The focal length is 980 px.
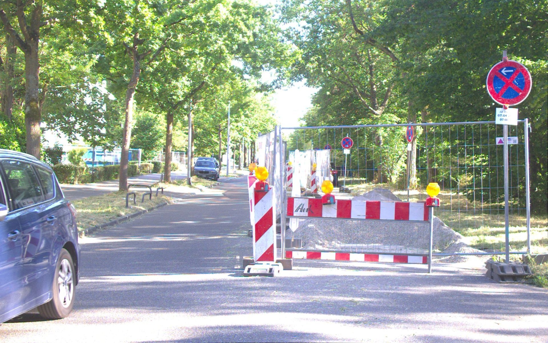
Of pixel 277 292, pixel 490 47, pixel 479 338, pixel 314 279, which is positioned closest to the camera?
pixel 479 338

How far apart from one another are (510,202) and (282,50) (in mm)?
22360

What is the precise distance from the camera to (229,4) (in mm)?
33343

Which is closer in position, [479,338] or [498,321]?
[479,338]

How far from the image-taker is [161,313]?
9866 mm

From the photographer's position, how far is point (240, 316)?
9.53 meters

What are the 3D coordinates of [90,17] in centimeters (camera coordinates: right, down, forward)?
(-464, -383, 2504)

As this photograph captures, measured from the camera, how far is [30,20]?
22.6 metres

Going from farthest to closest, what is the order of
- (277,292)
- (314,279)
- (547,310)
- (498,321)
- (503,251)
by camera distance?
(503,251) → (314,279) → (277,292) → (547,310) → (498,321)

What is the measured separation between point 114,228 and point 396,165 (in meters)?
31.8

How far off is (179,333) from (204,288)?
3228 mm

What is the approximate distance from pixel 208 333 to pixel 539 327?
3.17 metres

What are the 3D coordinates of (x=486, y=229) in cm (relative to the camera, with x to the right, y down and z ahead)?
(432, 123, 1971)

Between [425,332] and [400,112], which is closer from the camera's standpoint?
[425,332]

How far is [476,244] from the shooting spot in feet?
55.4

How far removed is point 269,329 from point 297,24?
43.7 metres

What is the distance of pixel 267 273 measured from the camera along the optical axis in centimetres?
1282

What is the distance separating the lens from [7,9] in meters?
22.7

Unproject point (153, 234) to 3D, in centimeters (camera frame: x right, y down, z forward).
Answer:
(-249, 139, 2057)

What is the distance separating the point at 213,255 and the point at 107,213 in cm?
892

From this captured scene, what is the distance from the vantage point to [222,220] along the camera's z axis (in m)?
25.1

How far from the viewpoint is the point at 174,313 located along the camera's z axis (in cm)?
990

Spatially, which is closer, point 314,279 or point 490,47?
point 314,279
